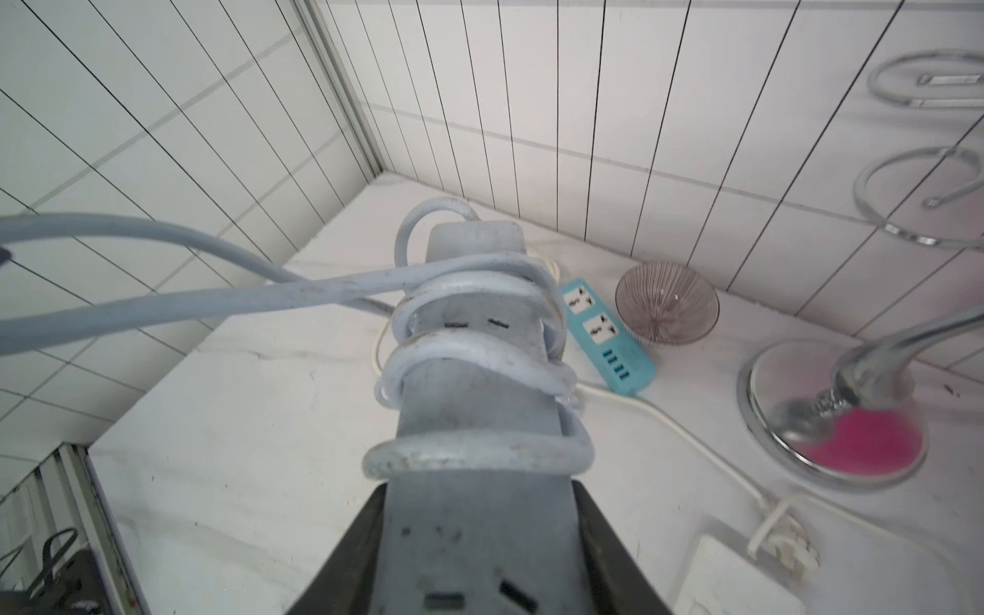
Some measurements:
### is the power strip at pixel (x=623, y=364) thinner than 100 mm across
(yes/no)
yes

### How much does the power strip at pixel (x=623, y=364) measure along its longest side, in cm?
16 cm

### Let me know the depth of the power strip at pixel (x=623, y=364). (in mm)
414 mm

